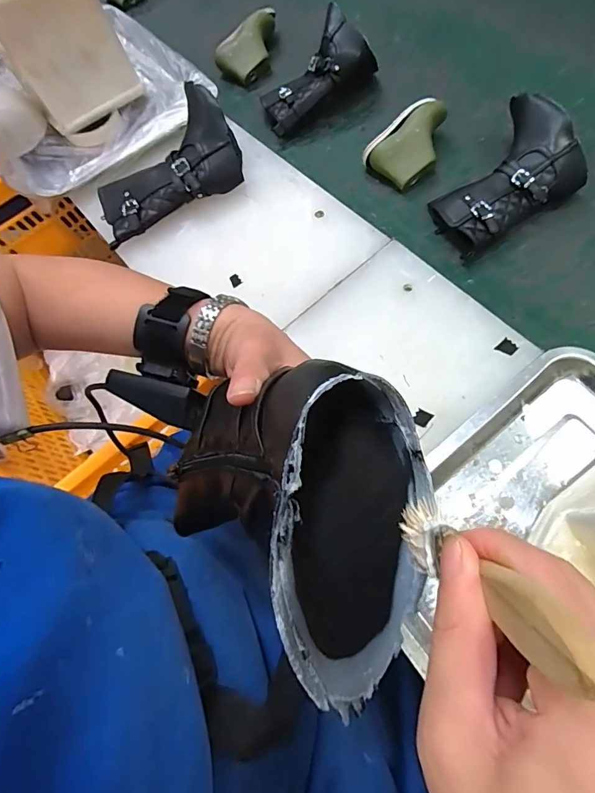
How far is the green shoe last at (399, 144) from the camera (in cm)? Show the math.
Edges: (374, 176), (445, 107)
Physical size ≈ 13.6 cm
Size in pixels = √((445 - 374)² + (176 - 107)²) = 99 px
Focal length ≈ 430 px
Depth = focal length × physical size / size in pixels = 430 × 13.6 / 99 = 59.1 cm
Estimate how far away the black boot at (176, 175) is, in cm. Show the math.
Edges: (99, 198), (233, 132)
Physical size ≈ 18.7 cm
Size in pixels = √((233 - 99)² + (198 - 132)²) = 149 px
Depth = focal length × physical size / size in pixels = 430 × 18.7 / 149 = 54.0 cm
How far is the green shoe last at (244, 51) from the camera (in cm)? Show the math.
Edges: (218, 68), (275, 12)
Physical size ≈ 13.5 cm
Size in pixels = √((275 - 218)² + (68 - 12)²) = 80 px
Depth = focal length × physical size / size in pixels = 430 × 13.5 / 80 = 72.6 cm
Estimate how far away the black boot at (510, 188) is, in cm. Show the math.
Edges: (439, 232), (569, 117)
Physical size ≈ 21.8 cm
Size in pixels = √((569 - 439)² + (232 - 117)²) = 174 px
Depth = focal length × physical size / size in pixels = 430 × 21.8 / 174 = 53.9 cm
